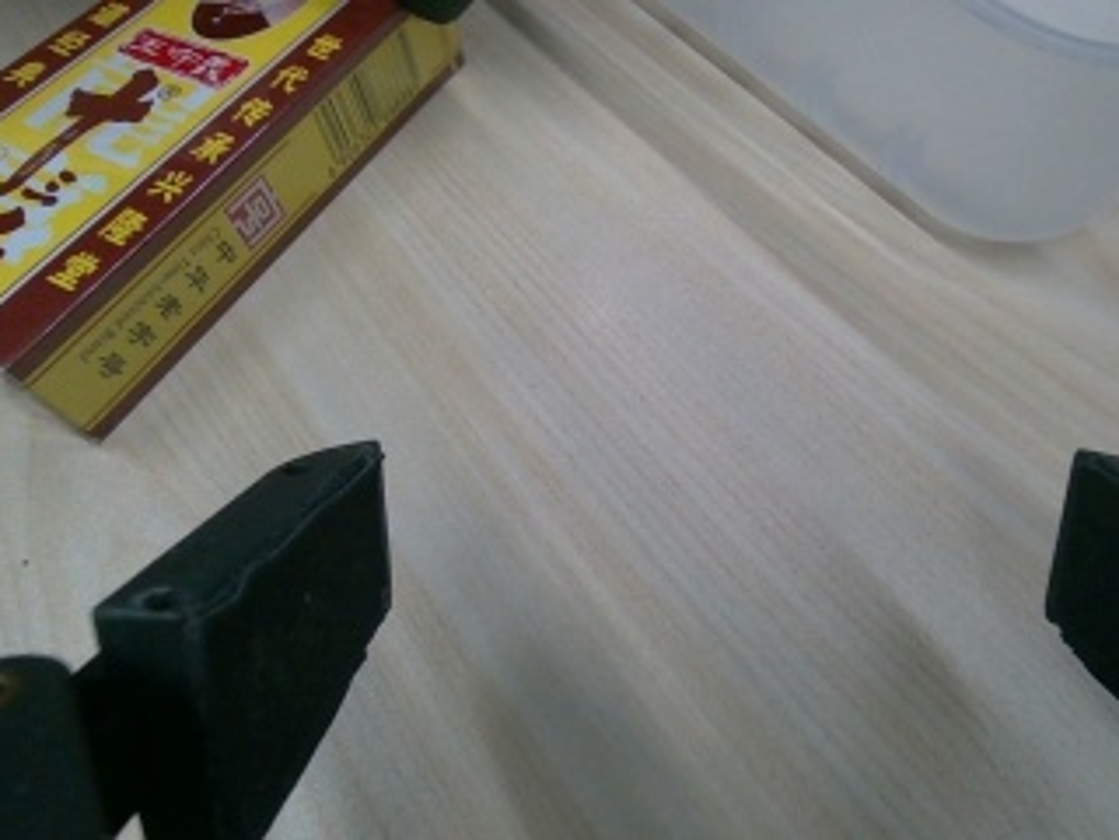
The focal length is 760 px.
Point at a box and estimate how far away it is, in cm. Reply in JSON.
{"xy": [120, 176], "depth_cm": 13.4}
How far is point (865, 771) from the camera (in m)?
0.109
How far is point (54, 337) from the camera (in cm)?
12.0
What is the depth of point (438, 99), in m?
0.181
